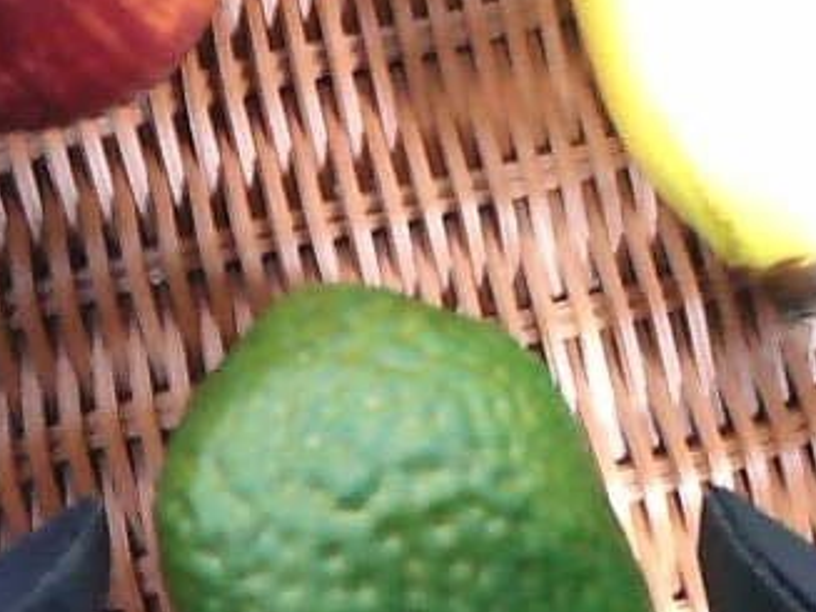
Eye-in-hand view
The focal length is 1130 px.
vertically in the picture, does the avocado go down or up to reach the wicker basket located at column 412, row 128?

up

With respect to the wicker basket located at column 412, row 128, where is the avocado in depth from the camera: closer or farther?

closer

